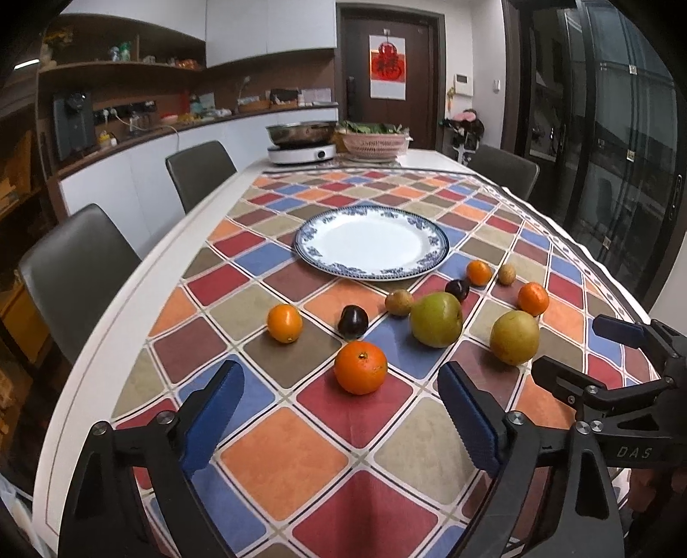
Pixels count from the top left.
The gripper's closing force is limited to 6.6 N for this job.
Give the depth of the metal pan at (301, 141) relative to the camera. 76.7cm.
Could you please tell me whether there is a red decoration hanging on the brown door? Yes, there is.
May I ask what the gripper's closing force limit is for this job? 6.6 N
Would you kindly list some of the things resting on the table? Assorted fruit, a plate, a pan and a basket.
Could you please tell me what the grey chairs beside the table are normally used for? They are normally used for sitting on.
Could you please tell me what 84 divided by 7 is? 84 divided by 7 is 12.
